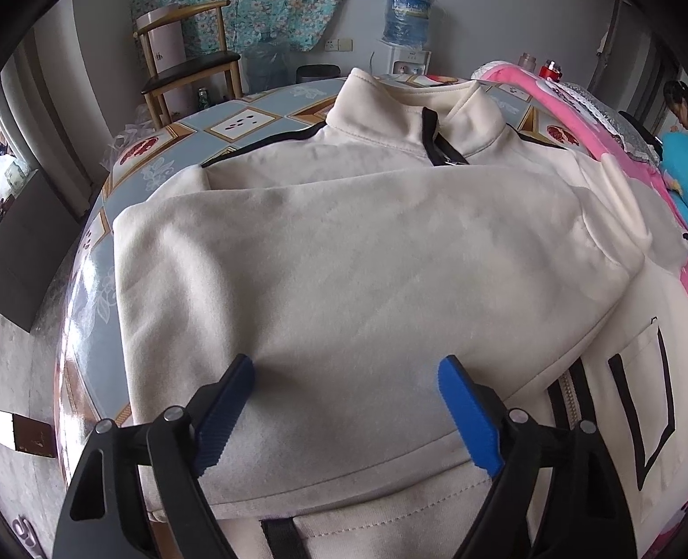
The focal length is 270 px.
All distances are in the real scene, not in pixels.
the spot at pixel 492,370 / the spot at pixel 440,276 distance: 0.055 metres
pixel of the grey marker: not visible
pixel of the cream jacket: 342,266
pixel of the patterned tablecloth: 174,137
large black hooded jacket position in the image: no large black hooded jacket in this image
